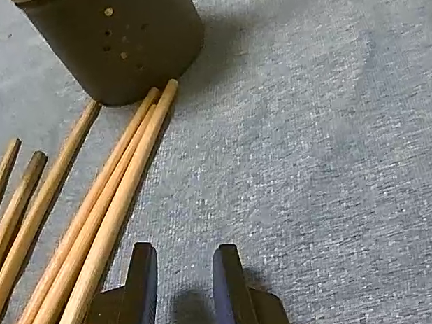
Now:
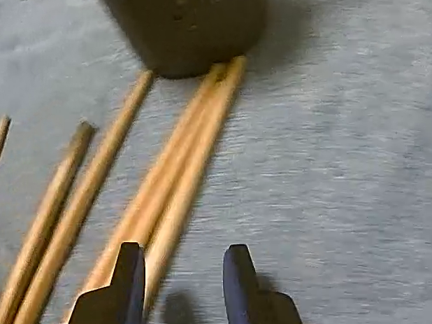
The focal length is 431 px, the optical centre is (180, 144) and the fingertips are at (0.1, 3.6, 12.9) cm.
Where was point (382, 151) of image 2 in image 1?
[302, 156]
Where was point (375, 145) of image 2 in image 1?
[296, 152]
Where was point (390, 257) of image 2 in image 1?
[307, 259]
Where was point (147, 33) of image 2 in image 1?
[85, 66]
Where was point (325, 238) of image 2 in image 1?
[245, 244]
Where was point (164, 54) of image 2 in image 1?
[104, 84]
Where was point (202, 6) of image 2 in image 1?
[131, 35]
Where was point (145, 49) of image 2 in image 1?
[85, 80]
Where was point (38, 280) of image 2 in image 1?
out of view
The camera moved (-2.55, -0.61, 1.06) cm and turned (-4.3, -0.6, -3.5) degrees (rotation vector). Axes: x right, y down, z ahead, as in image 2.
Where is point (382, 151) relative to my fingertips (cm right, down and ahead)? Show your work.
In image 1: (302, 156)
Lens distortion: too large to triangulate
Estimated depth ≈ 14.0 cm
Right of the camera ≈ 7.1 cm
Down from the camera ≈ 0.2 cm
Offset = (right, down, depth) − fingertips = (7.1, 0.2, 14.0) − (0.1, 3.6, 12.9) = (7.0, -3.4, 1.1) cm
Is that point where the fingertips would close? no
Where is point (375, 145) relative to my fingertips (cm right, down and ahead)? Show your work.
In image 1: (296, 152)
Lens distortion: too large to triangulate
Estimated depth ≈ 14.2 cm
Right of the camera ≈ 6.9 cm
Down from the camera ≈ 0.0 cm
Offset = (right, down, depth) − fingertips = (6.9, 0.0, 14.2) − (0.1, 3.6, 12.9) = (6.8, -3.6, 1.3) cm
Is that point where the fingertips would close? no
